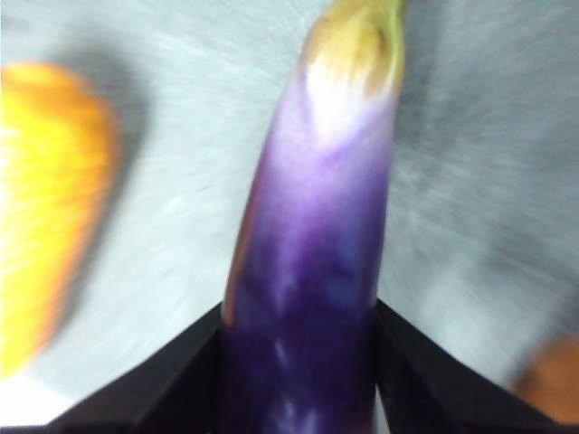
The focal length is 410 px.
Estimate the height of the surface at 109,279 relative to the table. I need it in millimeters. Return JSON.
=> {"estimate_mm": 0}
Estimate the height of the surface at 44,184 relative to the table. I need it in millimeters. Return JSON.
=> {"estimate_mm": 30}
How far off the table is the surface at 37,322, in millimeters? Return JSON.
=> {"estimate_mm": 21}
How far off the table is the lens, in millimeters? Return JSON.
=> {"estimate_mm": 135}
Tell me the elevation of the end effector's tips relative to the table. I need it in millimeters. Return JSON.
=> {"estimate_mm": 27}
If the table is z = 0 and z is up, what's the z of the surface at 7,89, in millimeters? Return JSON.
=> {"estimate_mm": 31}
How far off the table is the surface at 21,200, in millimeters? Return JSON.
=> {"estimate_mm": 34}
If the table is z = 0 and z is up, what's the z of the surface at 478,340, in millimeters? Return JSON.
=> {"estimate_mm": 0}
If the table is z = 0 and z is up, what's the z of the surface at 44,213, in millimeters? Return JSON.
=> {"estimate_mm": 29}
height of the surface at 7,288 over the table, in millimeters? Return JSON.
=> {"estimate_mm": 33}
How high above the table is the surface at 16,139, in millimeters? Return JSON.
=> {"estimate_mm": 35}
